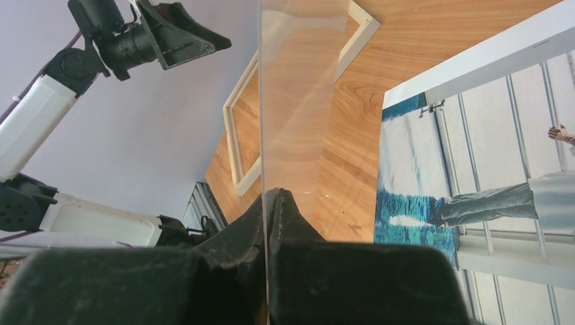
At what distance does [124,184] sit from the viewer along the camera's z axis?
850mm

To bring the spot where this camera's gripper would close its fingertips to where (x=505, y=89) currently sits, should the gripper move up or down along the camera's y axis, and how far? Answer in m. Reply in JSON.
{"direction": "up", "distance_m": 0.081}

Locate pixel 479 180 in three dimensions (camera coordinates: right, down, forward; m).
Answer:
(0.171, 0.017, 0.252)

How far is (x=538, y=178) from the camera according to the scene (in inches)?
8.43

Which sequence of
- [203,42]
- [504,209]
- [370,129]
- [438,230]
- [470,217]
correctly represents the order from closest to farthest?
[504,209]
[470,217]
[438,230]
[370,129]
[203,42]

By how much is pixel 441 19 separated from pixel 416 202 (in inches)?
9.16

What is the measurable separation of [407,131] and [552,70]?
5.48 inches

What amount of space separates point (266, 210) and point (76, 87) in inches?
20.09

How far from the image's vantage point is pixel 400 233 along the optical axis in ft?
1.03

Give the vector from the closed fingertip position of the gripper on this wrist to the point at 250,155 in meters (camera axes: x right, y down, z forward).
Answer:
(-0.074, -0.031, 0.539)

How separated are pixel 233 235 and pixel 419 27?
1.332 ft

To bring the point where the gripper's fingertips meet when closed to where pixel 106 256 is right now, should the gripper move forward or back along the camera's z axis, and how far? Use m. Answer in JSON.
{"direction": "back", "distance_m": 0.117}

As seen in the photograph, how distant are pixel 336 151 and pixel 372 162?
0.08 meters

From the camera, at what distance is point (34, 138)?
46.5cm

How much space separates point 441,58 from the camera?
0.34m

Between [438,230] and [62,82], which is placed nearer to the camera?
[438,230]

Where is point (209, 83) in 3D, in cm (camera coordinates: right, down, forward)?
(-22.1, -22.8, 85.4)

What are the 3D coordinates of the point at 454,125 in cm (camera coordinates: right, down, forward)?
(16.9, -3.5, 28.7)

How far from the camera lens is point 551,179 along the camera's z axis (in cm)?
20.7

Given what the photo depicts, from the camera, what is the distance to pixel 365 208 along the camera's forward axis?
376 millimetres

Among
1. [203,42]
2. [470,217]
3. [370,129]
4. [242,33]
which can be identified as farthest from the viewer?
[242,33]

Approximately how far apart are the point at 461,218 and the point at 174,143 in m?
0.79

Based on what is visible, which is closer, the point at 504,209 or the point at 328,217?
the point at 504,209

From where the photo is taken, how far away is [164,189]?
2.983 ft

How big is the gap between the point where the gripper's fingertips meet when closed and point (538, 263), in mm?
200

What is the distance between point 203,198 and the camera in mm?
857

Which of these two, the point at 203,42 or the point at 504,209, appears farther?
the point at 203,42
